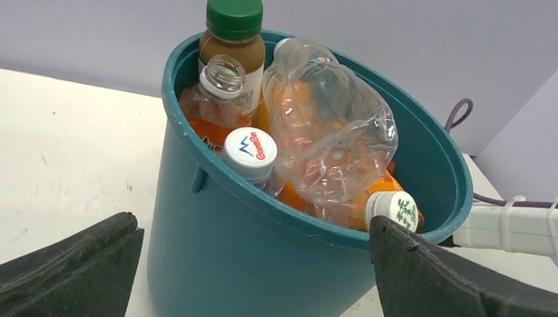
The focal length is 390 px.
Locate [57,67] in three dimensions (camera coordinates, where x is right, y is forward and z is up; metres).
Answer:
(-0.362, 0.629, 0.148)

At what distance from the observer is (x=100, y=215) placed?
47.3cm

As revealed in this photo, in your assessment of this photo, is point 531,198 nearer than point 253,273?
No

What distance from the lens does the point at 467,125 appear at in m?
0.94

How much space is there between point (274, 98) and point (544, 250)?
362mm

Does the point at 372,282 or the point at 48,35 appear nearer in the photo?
the point at 372,282

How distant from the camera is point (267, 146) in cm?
22.6

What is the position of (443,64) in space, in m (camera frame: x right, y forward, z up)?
(0.329, 0.798, 0.186)

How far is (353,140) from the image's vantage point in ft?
0.72

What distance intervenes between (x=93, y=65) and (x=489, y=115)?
85.2cm

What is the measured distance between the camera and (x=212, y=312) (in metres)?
0.29

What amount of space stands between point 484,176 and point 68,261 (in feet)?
3.26

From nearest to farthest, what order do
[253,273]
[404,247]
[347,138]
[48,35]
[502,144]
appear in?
[404,247], [347,138], [253,273], [48,35], [502,144]

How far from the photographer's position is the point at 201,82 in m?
0.27

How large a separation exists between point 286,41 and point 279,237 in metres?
0.16

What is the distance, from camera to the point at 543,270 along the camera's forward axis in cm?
73.2

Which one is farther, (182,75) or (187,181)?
(182,75)

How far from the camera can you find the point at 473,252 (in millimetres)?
694

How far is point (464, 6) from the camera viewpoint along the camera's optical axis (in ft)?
2.35

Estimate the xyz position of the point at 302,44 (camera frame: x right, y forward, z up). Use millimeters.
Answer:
(17, 296, 84)

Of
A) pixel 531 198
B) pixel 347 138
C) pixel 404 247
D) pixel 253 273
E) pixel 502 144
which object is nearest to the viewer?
pixel 404 247

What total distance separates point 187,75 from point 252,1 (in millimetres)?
71

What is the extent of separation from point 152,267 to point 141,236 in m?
0.21
